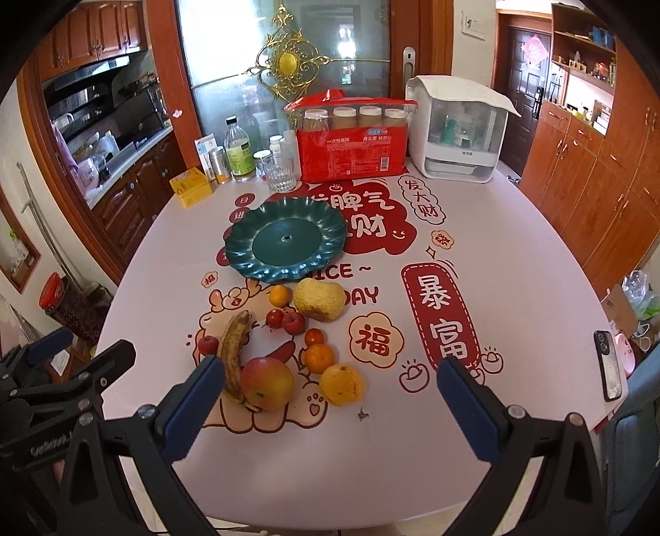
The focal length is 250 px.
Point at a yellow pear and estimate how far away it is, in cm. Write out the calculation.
Position in the image: (320, 299)
Edge pixels: (292, 296), (345, 304)
Apparent size = √((345 - 292)² + (304 - 296)²) = 54 px
Physical size ≈ 7.5 cm
Distance = focal length × physical size / apparent size = 250 × 7.5 / 54 = 34.7 cm
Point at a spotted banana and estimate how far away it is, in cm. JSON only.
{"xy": [233, 355], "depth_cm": 31.9}
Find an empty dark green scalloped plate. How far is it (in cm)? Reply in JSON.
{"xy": [286, 242], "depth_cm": 48.2}
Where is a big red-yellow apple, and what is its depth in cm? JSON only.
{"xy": [267, 384], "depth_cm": 27.0}
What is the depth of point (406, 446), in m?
0.260
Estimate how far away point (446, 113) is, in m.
0.479
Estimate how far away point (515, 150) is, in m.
2.063
